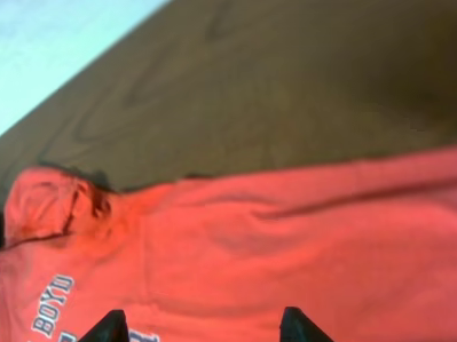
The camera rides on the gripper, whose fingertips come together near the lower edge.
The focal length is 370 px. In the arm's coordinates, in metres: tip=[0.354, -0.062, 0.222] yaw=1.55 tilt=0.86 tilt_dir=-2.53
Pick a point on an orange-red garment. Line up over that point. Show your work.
Orange-red garment: at (412, 245)
Going straight down, the gripper lands at: (373, 306)
Error right in the image ≈ 0.031 m
Error up in the image ≈ 0.045 m
Image right, in the arm's axes = (cos(yaw), sin(yaw)) = (cos(1.55), sin(1.55)) = (0.021, 1.000)
Image up, in the arm's axes = (-sin(yaw), cos(yaw)) = (-1.000, 0.021)
Move = error right × image right + error up × image up = 0.031 × (0.021, 1.000) + 0.045 × (-1.000, 0.021) = (-0.044, 0.032) m
New position = tip + move = (0.354, -0.062) + (-0.044, 0.032) = (0.310, -0.030) m
Length of the move = √((-0.044)² + 0.032²) = 0.054 m
Lined up before the move (within 0.02 m)? 0.054 ≥ 0.02, so no
